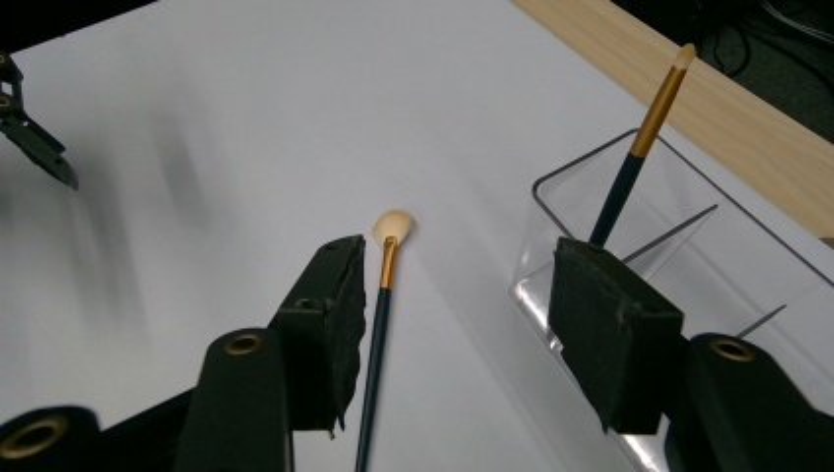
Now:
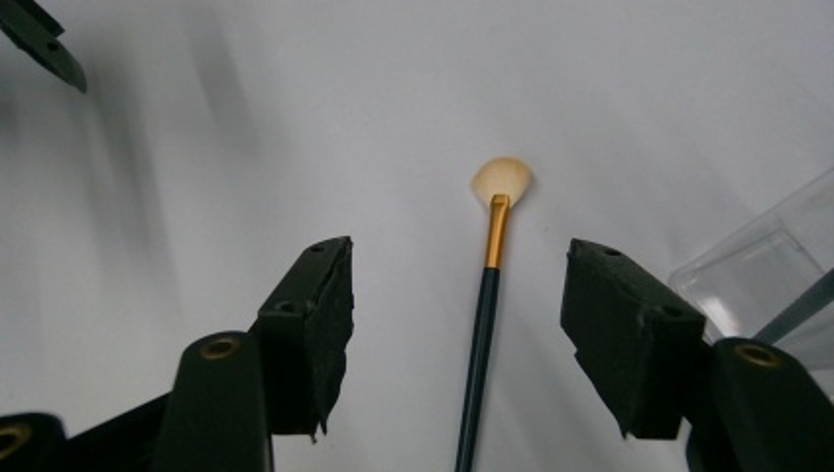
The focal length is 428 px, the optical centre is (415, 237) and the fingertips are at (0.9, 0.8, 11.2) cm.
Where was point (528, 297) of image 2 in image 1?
[414, 311]
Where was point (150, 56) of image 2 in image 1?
[124, 153]
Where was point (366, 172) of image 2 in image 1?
[294, 229]
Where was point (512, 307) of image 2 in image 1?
[401, 317]
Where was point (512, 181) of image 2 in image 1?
[398, 226]
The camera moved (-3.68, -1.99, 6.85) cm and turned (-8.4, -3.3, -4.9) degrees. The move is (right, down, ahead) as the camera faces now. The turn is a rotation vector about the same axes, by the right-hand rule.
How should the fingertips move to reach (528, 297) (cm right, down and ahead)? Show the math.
In image 1: (414, 311)
Lens distortion: small
Corrected for the turn = (414, 311) rotated by (8.4, 3.3, 4.9) degrees = (435, 248)
Parallax in x = 435 - 528 = -93 px
Pixels from centre = 435 - 415 = 20 px
Depth = (focal length · move right - pixels from centre · move ahead) / parallax = (428 · (-3.68) - 20 · 6.85) / (-93) = (-1575.04 - 137) / (-93) = -1712.04 / (-93) = 18.4 cm
Right of the camera = (x - centre x) · depth / focal length = (528 - 415) · 18.4 / 428 = 4.9 cm
Down from the camera = (y - centre y) · depth / focal length = (297 - 237) · 18.4 / 428 = 2.6 cm
From the fingertips = (right, down, depth) - fingertips = (4.9, 2.6, 18.4) - (0.9, 0.8, 11.2) = (4.0, 1.8, 7.2) cm
Between the fingers? no
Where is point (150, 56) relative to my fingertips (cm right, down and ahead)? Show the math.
In image 1: (124, 153)
Lens distortion: small, but the shift is too small to rely on once the turn is undone
Depth ≈ 25.6 cm
Right of the camera ≈ -16.0 cm
Down from the camera ≈ -11.0 cm
From the fingertips = (right, down, depth) - fingertips = (-16.0, -11.0, 25.6) - (0.9, 0.8, 11.2) = (-16.9, -11.8, 14.4) cm
Between the fingers? no
